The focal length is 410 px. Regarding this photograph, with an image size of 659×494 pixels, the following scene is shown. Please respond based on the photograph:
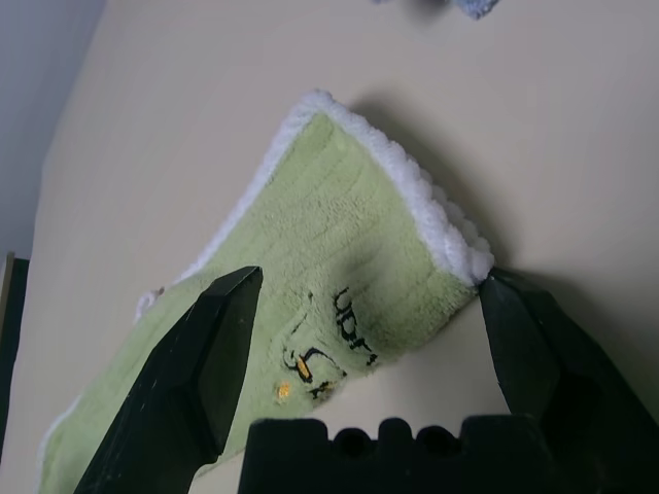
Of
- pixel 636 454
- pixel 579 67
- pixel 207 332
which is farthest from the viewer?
pixel 579 67

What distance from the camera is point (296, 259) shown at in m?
0.175

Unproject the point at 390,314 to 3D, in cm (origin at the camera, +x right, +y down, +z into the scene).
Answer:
(2.2, 2.1, 13.5)

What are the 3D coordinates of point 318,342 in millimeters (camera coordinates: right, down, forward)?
(-3, 34, 153)

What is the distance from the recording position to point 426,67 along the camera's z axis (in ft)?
0.556

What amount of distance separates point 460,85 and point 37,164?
4.098ft

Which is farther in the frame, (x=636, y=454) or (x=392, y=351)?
(x=392, y=351)

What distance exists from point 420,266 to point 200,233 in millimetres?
206

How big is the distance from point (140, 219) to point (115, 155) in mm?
193

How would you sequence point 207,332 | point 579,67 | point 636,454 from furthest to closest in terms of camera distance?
1. point 579,67
2. point 207,332
3. point 636,454

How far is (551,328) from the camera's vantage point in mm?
86

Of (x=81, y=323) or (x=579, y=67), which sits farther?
(x=81, y=323)

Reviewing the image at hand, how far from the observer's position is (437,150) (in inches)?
6.20

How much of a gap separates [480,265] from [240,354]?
7.2 cm

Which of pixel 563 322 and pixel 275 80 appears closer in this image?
pixel 563 322

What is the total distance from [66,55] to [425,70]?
952 mm

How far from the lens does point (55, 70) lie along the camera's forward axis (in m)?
0.861

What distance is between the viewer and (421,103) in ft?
0.551

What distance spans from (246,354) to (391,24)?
0.166 metres

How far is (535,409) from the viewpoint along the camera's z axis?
85 millimetres

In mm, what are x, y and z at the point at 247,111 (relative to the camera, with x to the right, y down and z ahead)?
(-54, -96, 281)

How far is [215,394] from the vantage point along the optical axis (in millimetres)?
87

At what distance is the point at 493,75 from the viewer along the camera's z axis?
146mm
